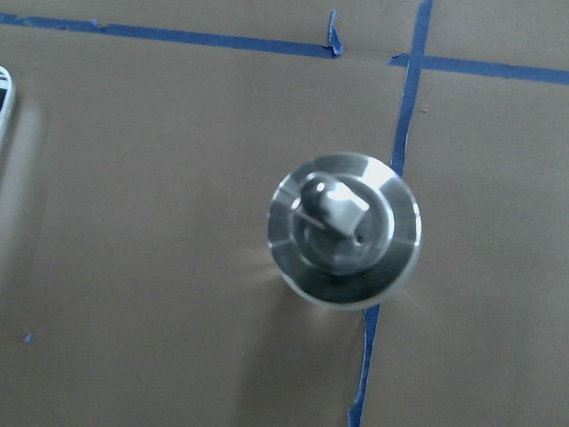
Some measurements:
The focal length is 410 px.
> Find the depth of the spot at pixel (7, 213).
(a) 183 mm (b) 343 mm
b
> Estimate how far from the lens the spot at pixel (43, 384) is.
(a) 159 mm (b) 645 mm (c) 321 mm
c
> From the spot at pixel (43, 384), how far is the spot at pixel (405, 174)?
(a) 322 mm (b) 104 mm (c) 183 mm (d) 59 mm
a
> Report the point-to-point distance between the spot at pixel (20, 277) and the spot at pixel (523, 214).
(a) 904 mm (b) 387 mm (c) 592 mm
b
